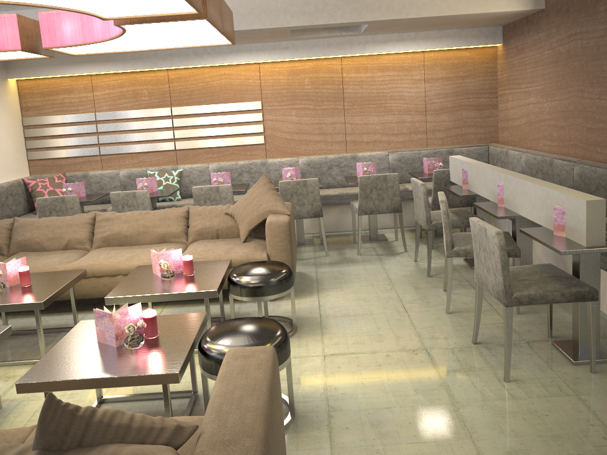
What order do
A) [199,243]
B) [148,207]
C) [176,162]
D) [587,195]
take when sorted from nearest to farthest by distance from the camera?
[587,195] → [199,243] → [148,207] → [176,162]

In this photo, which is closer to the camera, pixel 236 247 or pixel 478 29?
pixel 236 247

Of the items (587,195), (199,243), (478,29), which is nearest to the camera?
(587,195)

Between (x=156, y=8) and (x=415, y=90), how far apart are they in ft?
14.7

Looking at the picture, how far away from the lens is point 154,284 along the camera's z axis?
3.40 metres

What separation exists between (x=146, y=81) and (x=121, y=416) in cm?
556

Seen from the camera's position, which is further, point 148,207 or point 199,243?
point 148,207

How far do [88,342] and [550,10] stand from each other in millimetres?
4688

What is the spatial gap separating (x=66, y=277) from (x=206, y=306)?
1075 millimetres

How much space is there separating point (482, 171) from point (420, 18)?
1799 mm

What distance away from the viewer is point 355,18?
16.4 ft

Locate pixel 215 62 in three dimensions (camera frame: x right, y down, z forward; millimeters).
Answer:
(-996, -1876, 6122)

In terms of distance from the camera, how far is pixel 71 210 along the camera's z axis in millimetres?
5186

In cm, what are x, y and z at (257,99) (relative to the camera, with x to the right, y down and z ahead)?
(-54, -152, 640)

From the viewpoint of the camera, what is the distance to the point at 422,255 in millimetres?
5096

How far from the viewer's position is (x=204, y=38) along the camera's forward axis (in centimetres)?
344

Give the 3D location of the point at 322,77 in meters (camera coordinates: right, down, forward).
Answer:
(0.23, -1.77, 6.35)

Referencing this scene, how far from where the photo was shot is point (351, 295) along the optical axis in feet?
13.7

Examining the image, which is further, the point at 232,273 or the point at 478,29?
the point at 478,29

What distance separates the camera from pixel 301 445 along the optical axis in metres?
2.41

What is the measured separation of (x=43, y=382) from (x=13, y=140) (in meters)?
4.89

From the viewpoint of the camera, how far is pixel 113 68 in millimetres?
6133

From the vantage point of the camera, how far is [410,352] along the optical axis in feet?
10.5
